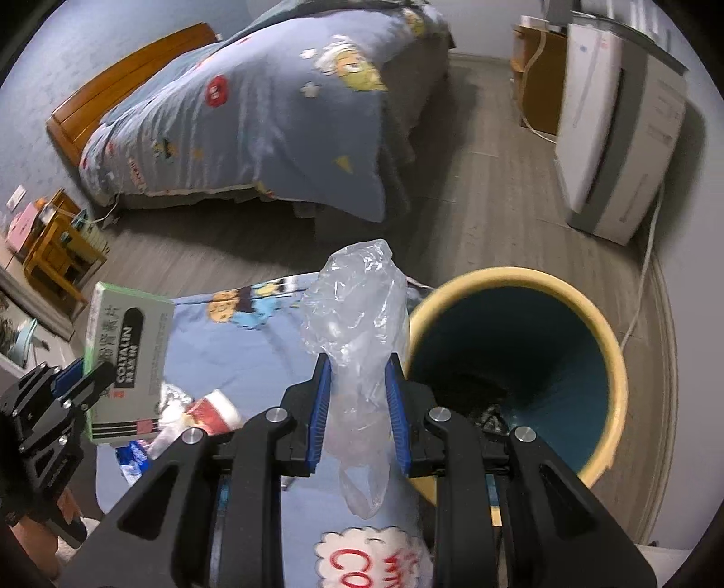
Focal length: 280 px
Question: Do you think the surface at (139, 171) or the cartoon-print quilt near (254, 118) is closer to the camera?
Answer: Of the surface at (139, 171) and the cartoon-print quilt near (254, 118), the one in front from the camera's view is the cartoon-print quilt near (254, 118).

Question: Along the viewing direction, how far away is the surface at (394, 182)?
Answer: The estimated depth of the surface at (394, 182) from the camera is 55.7 cm.

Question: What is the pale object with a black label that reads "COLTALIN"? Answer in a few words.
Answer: A medicine box

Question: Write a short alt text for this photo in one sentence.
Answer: A gripper holds a crumpled clear plastic bag beside a round bin in a bedroom.

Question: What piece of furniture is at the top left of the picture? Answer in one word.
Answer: Bed

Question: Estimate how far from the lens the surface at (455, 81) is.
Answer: From the viewpoint of this photo, the surface at (455, 81) is 132.9 cm away.

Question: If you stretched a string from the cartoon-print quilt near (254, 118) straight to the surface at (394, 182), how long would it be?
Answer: The segment joining the cartoon-print quilt near (254, 118) and the surface at (394, 182) has a length of 32.0 cm.

